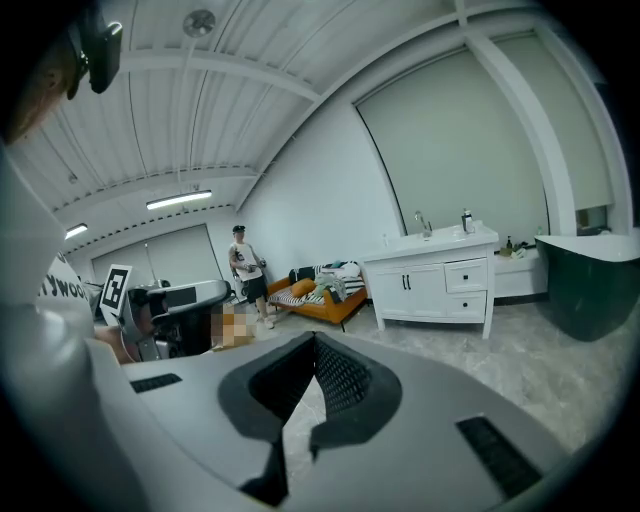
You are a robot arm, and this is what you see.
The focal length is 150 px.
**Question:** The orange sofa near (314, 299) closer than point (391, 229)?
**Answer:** no

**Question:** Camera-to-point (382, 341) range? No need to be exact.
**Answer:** I'd estimate 1.2 metres.

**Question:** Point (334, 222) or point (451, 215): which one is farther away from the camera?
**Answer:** The more distant is point (334, 222).

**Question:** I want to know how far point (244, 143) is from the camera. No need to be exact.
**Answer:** That's 1.9 metres.

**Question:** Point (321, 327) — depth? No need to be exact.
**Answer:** Roughly 1.8 metres from the viewpoint.

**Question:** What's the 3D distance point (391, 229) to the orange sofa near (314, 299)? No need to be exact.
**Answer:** I get 1.2 metres.

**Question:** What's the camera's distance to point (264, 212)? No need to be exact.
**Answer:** Looks like 3.2 metres.

